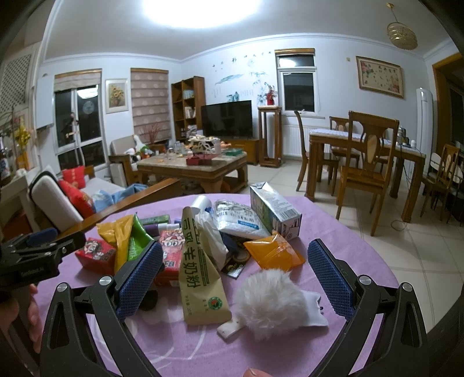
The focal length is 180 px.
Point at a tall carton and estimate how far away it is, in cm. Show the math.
Position in the image: (274, 210)
Edge pixels: (262, 223), (285, 198)
Apparent size = sqrt((285 - 262)**2 + (223 - 198)**2) = 34 px
True size ~ 5.5 cm
Depth = focal length * true size / apparent size = 180 * 5.5 / 34 = 29.1 cm
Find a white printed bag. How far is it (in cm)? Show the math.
Position in the image: (241, 219)
Edge pixels: (213, 214), (263, 225)
Apparent size = sqrt((263 - 213)**2 + (225 - 214)**2) = 51 px
True size ~ 8.5 cm
Depth = focal length * true size / apparent size = 180 * 8.5 / 51 = 30.0 cm
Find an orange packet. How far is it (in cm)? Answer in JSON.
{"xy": [274, 254], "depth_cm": 20.9}
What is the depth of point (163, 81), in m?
3.798
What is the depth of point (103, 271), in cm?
21.0
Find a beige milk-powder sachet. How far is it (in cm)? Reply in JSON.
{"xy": [200, 270], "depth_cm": 18.6}
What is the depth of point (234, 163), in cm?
219.5
